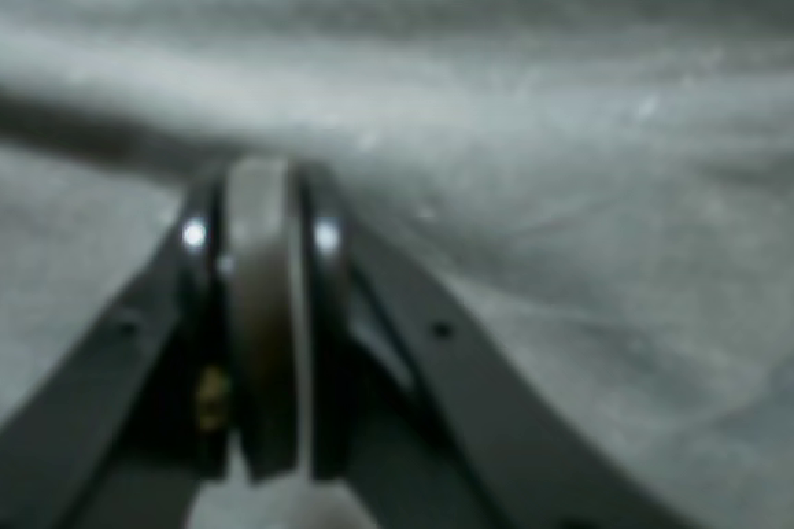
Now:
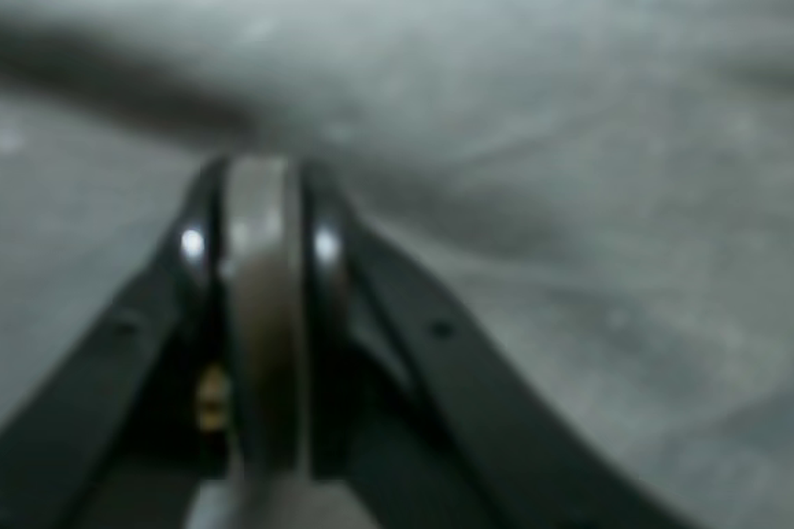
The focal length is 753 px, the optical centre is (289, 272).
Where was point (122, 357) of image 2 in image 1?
on the gripper
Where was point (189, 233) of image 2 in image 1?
on the gripper
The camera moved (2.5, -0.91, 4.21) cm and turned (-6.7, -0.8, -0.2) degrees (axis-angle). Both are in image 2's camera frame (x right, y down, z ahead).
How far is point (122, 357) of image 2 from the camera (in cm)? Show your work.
Same point in image 1: it moves with the camera, so can't triangulate
Depth ≈ 8.0 cm
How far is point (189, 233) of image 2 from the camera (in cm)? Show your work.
Same point in image 1: it moves with the camera, so can't triangulate
Depth ≈ 9.9 cm
